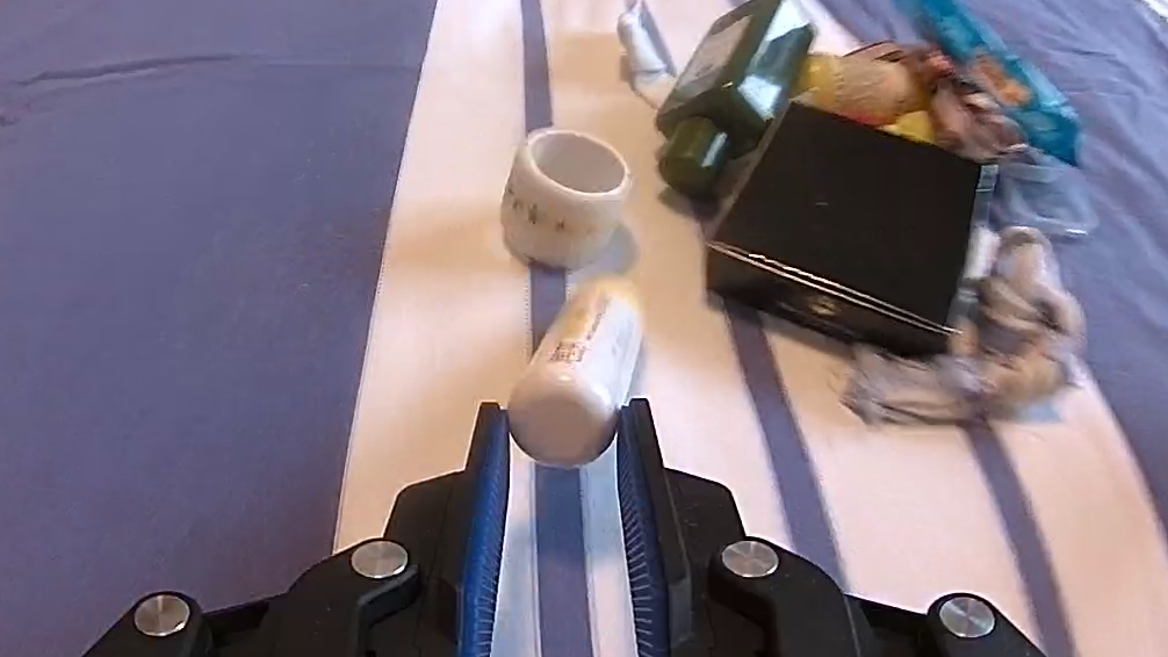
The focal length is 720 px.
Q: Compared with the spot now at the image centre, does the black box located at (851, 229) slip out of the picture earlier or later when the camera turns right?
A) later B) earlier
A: A
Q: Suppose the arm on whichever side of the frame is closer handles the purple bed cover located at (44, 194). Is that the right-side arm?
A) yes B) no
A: B
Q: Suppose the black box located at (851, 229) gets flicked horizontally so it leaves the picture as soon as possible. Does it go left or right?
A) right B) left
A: A
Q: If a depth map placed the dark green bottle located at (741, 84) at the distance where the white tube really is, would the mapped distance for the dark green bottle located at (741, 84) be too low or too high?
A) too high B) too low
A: B
